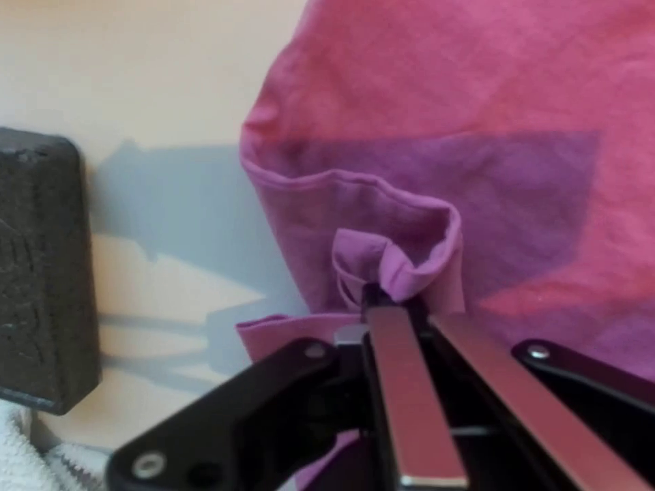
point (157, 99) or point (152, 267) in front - point (157, 99)
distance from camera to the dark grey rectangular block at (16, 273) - 20 cm
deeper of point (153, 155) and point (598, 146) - point (153, 155)
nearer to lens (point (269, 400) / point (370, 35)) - point (269, 400)
